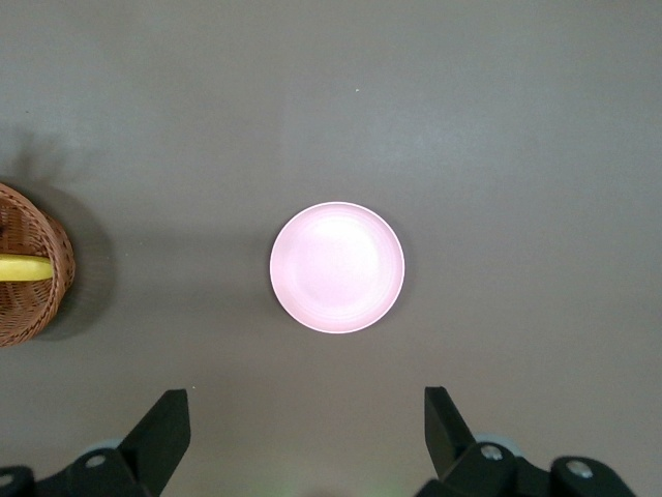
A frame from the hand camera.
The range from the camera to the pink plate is 599 mm.
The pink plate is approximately 198 mm in width.
